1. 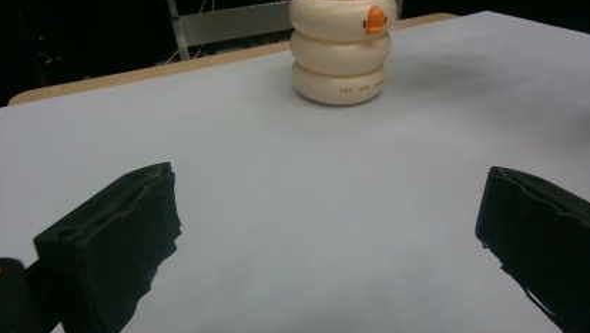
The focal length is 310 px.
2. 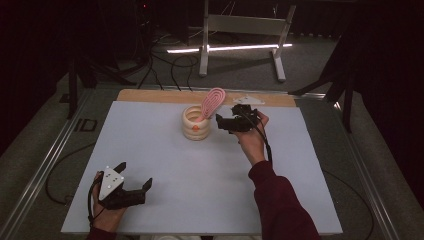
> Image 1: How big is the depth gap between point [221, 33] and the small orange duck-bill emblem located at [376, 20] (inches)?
56.9 inches.
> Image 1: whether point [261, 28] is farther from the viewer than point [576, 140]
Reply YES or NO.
YES.
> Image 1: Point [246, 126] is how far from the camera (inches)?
11.7 inches.
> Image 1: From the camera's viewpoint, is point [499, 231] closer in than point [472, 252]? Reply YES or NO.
YES.
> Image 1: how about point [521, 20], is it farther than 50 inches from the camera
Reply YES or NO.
NO.
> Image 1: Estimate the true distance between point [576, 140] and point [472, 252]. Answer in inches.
7.1 inches.
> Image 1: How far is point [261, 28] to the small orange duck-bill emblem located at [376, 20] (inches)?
66.8 inches.
